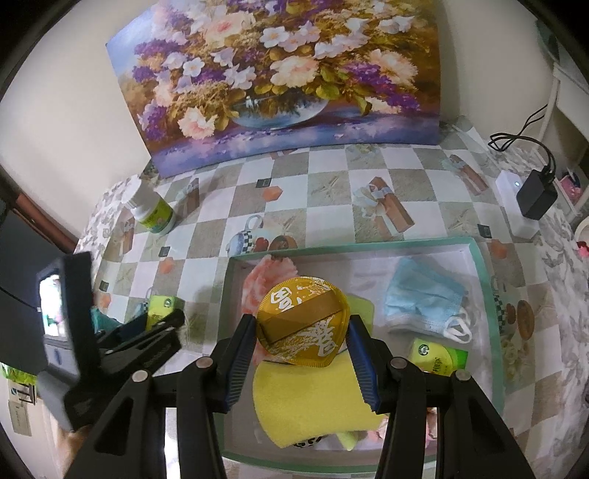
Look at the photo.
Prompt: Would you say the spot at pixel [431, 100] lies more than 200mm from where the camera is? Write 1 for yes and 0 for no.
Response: 1

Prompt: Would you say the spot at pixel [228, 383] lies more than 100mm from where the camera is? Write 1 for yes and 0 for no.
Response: 0

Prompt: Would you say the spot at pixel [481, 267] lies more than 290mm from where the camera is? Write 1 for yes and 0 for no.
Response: 0

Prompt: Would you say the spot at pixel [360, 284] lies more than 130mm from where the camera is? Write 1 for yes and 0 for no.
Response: 1

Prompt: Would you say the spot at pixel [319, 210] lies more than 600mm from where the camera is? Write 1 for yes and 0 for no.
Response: 0

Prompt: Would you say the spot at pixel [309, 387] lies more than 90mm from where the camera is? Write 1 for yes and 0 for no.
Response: 1

